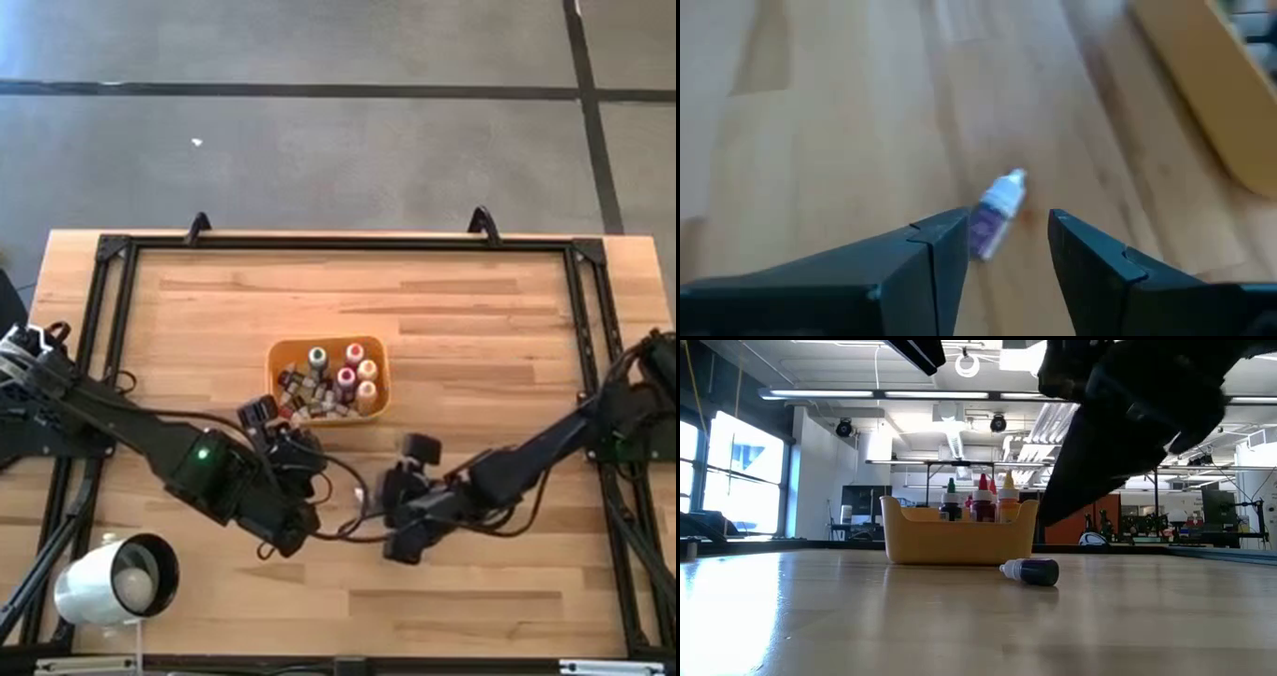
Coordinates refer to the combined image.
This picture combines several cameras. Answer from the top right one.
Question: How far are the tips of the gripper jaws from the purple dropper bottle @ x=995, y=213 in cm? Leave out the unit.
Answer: 4

